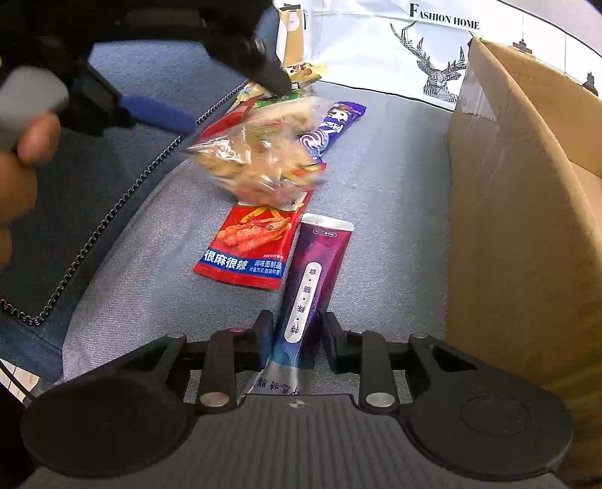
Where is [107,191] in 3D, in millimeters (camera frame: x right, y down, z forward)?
(-155, -49, 188)

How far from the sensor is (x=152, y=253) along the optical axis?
20.6 cm

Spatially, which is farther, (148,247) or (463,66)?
(463,66)

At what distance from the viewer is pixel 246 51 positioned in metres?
0.098

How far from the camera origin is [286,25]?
0.334 m

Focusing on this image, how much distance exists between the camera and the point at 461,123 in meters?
0.221

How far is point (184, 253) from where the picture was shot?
20.8 centimetres

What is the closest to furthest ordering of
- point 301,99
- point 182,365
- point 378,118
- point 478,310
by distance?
point 182,365
point 478,310
point 301,99
point 378,118

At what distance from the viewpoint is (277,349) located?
12.8 cm

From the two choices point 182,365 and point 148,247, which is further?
point 148,247

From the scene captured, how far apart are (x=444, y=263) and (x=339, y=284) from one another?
83 mm

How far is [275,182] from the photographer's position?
0.666 ft

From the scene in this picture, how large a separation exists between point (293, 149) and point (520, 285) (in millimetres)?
184

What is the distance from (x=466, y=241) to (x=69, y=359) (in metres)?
0.302

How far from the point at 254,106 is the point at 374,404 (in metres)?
0.265

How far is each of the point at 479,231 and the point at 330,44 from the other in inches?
17.93

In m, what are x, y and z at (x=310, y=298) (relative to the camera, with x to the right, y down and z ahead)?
(0.007, 0.025, 0.148)

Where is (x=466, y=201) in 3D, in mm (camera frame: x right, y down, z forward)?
(126, -38, 180)

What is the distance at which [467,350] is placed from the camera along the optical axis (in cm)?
12.2

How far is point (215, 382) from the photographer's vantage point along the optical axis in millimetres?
64

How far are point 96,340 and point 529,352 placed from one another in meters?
0.249

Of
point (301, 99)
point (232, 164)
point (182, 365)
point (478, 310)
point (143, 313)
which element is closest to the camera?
point (182, 365)

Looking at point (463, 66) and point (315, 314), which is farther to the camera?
point (463, 66)
